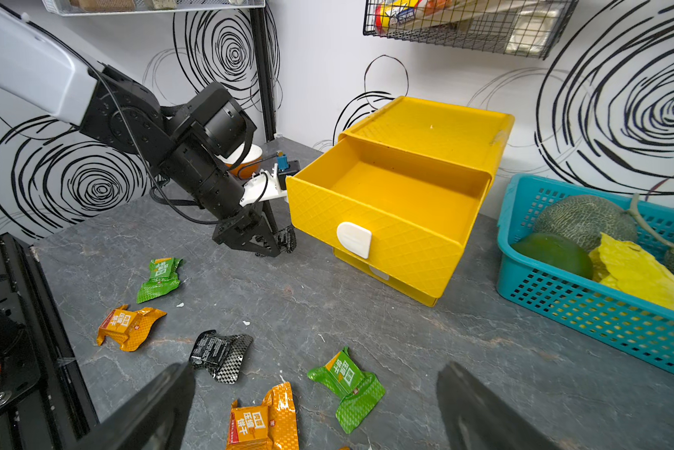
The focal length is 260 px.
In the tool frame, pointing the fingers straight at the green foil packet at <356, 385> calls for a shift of 4.9 centimetres to the right and 20.6 centimetres down.
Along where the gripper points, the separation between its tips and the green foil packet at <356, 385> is 13.5 centimetres.
